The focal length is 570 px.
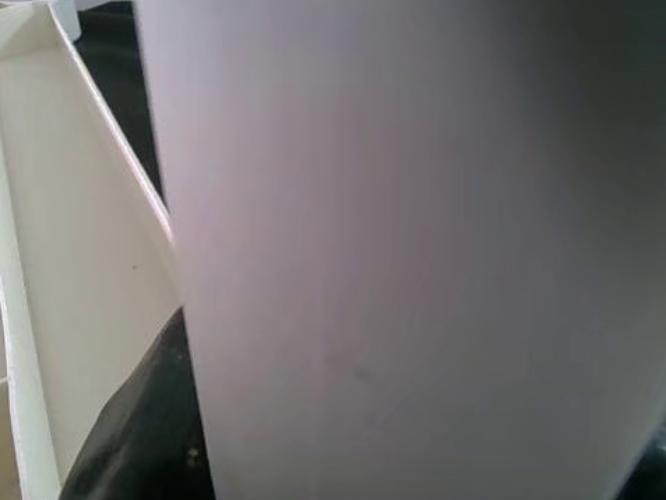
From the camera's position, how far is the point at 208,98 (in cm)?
5.3

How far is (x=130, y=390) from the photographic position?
6.5cm

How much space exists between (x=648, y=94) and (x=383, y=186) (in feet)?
0.073

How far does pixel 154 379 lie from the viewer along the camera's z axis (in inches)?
2.54

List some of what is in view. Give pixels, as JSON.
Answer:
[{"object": "ribbed underside", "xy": [48, 256]}]

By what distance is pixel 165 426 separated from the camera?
2.37 inches

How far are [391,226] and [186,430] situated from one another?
31 millimetres

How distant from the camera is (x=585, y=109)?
4.6cm

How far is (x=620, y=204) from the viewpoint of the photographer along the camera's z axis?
49mm

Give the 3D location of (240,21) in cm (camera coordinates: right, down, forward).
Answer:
(-0.8, -2.0, 4.8)

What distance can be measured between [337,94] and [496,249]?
2.0 cm

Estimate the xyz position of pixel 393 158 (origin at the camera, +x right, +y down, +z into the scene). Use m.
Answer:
(0.005, -0.008, 0.049)

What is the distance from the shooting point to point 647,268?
2.07 inches

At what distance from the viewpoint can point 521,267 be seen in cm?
5.2
